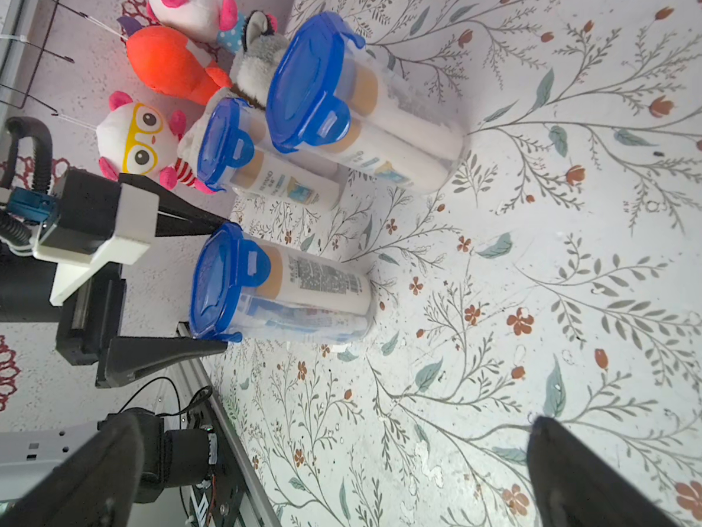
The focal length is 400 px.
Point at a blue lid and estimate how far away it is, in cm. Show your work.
Pixel: (306, 113)
Edges: (303, 143), (327, 11)
Size in pixels = sqrt((327 - 303)**2 + (143 - 11)**2) = 134 px
Physical size ~ 8.3 cm
Depth = focal length * physical size / size in pixels = 400 * 8.3 / 134 = 24.8 cm
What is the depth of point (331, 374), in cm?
40.0
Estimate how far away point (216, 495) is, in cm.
50.7
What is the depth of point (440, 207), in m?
0.336
